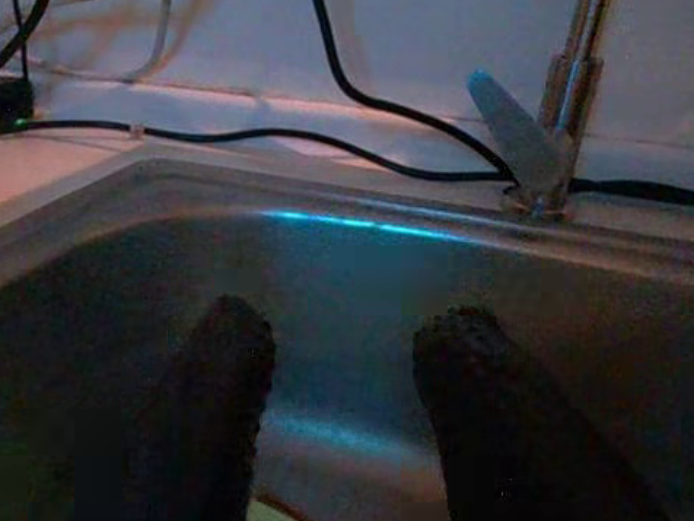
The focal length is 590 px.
Give me the depth of the spot at pixel (47, 111). Answer in cm. No need to be exact.
46 cm
What's the z-distance of the spot at pixel (188, 76) from the camera? Answer in cm. No need to be exact.
44 cm
What's the depth of the spot at pixel (430, 194) in this frame? Answer in cm. No need to be exact.
36 cm
how far away is the spot at pixel (239, 159) from the camera in this shot
Answer in cm. No need to be exact.
39 cm
Between the spot at pixel (239, 159) and the spot at pixel (270, 82), how far is it? Answer in cm. No need to be exact.
7 cm
Does the spot at pixel (378, 143) lie farther from the camera than the spot at pixel (314, 231)?
yes
Checking: how far is the spot at pixel (270, 82) from my camera right now? Answer in cm. No need to be exact.
42 cm
